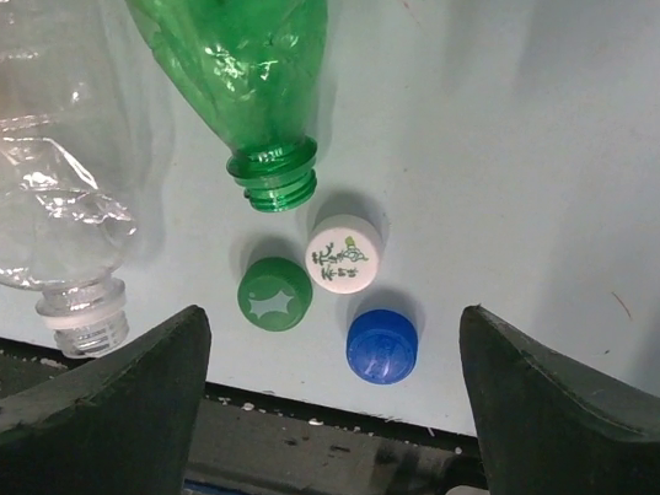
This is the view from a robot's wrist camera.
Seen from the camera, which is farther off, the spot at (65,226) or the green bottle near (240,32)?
the spot at (65,226)
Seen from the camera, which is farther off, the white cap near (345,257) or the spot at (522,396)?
the white cap near (345,257)
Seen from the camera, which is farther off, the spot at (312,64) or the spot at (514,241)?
the spot at (514,241)
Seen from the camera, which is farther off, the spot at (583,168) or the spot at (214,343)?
the spot at (214,343)
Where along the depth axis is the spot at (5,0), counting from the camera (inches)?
roughly 7.3 in
